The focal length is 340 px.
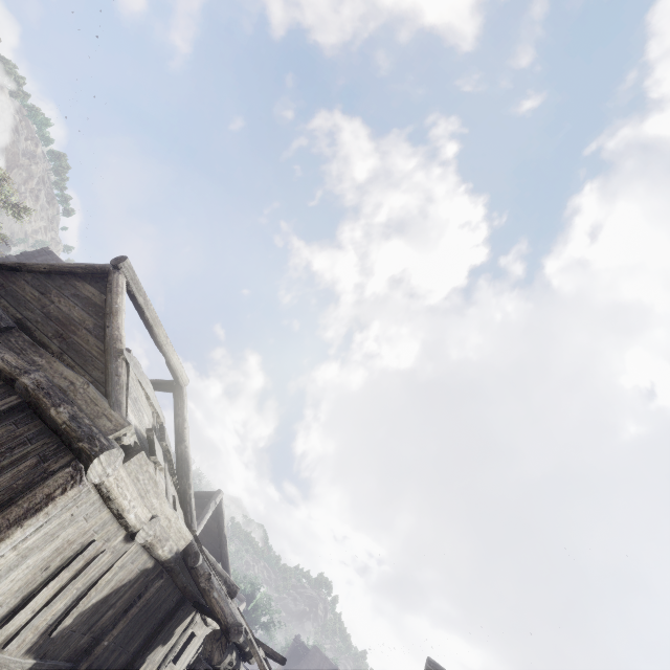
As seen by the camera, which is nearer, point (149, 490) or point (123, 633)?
point (149, 490)

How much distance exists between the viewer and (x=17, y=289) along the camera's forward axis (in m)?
8.34

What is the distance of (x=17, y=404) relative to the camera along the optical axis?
5715mm

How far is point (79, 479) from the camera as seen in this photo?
490cm

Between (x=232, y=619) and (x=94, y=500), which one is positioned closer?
(x=94, y=500)

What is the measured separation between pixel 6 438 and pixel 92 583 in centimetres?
325

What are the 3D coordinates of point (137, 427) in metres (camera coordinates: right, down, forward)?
(-3.85, 1.81, 6.54)

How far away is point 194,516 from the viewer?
902cm

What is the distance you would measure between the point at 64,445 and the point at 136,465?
3.83 ft

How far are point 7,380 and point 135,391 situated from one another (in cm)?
202

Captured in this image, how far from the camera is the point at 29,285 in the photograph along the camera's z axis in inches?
334

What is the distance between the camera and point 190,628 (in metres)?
11.1

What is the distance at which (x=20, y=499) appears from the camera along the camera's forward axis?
14.9ft

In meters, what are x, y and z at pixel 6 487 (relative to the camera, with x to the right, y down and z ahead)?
(-4.58, 2.13, 4.68)

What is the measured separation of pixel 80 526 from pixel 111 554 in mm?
1417

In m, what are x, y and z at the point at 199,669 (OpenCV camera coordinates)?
(-2.85, 7.03, 7.04)

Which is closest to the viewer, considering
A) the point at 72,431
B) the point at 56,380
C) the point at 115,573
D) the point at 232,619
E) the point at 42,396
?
the point at 72,431

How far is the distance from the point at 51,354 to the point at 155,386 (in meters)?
5.36

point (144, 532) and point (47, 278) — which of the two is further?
point (47, 278)

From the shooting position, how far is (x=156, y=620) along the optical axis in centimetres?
891

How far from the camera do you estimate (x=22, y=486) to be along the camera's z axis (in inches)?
186

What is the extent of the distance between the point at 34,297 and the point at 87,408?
4335 mm

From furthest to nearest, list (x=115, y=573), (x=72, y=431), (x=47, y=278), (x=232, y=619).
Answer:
(x=47, y=278) > (x=232, y=619) > (x=115, y=573) > (x=72, y=431)
